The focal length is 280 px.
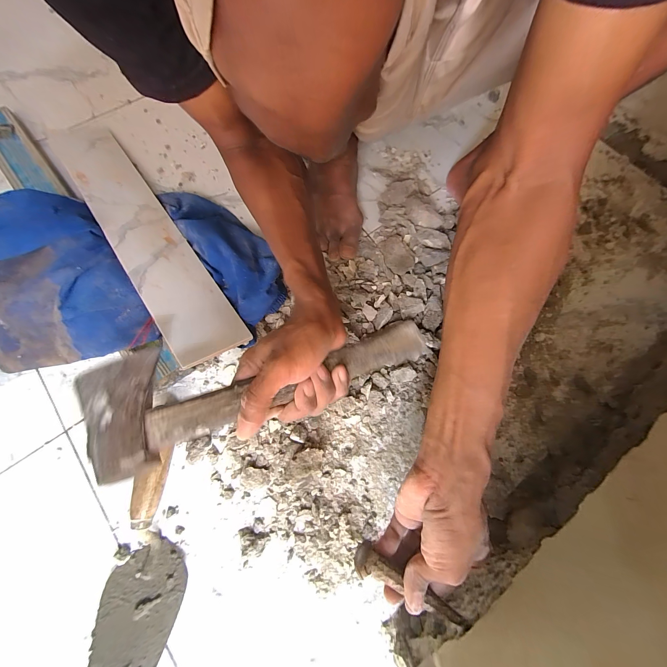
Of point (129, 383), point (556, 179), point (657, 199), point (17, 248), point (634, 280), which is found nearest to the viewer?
point (556, 179)

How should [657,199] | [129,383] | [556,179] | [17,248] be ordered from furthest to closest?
1. [657,199]
2. [17,248]
3. [129,383]
4. [556,179]

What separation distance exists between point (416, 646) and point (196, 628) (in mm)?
231

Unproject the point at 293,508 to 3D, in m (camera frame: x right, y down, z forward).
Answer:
(-0.048, 0.209, 0.341)

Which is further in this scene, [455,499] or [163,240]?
[163,240]

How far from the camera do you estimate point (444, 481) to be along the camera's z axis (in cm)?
21.9

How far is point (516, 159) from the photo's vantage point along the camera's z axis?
20.2cm

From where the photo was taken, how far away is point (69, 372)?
0.38m

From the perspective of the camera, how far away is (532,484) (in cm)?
36.5

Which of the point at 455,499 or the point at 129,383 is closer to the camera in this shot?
the point at 455,499

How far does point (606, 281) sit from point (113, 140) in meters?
0.86

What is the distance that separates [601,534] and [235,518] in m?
0.35

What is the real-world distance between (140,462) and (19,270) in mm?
335

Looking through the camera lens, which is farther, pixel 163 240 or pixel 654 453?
pixel 163 240

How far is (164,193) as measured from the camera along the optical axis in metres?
0.47

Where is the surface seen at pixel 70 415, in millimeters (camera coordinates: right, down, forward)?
(-339, 106, 367)

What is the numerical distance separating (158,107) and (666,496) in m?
0.85

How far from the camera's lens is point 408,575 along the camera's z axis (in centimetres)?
23.7

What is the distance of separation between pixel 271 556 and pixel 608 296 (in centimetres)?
59.6

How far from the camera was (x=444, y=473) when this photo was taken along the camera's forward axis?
0.726ft

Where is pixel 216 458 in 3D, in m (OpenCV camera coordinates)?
(-0.146, 0.156, 0.354)

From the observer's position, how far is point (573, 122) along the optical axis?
180 mm

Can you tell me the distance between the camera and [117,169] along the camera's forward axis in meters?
0.46
